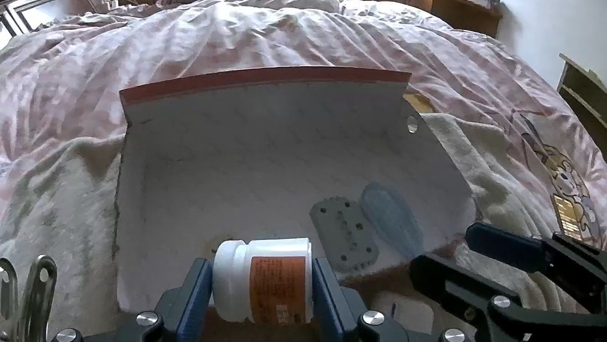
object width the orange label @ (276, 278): 0.9 in
